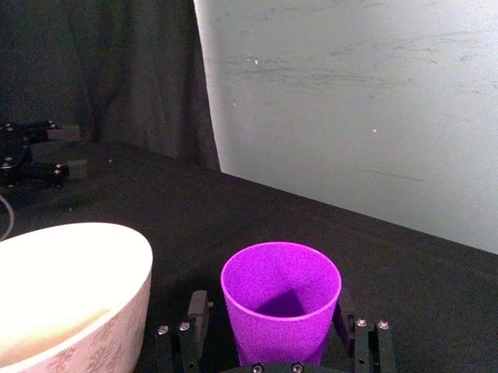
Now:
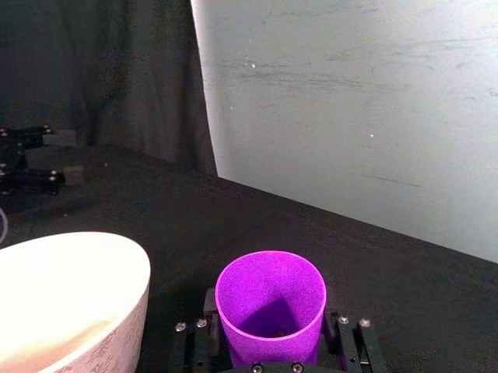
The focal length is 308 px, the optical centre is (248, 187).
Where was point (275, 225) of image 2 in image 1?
[277, 219]
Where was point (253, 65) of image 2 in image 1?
[255, 61]
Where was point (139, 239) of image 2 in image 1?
[142, 231]
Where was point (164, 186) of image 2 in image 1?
[167, 181]
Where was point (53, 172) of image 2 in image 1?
[58, 166]
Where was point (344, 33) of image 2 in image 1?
[346, 28]
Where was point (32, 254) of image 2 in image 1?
[37, 244]
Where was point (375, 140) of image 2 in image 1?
[378, 135]
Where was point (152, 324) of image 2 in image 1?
[155, 314]
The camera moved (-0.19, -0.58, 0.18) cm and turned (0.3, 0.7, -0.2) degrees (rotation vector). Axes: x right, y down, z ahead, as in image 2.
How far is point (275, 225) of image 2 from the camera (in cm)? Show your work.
In image 1: (277, 219)
Lens distortion: small
With the camera's turn undone = (277, 219) rotated by (-0.3, -0.7, 0.2) degrees = (273, 221)
Shift in y = 221 - 225 = -4 px, too small to triangulate
Depth by eye ~ 38.9 cm
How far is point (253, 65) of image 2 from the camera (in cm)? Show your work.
In image 1: (255, 61)
Lens distortion: small
With the camera's turn undone = (255, 61) rotated by (-0.3, -0.7, 0.2) degrees = (252, 63)
Shift in y = 63 - 65 = -2 px, too small to triangulate
Depth by eye ~ 78.9 cm
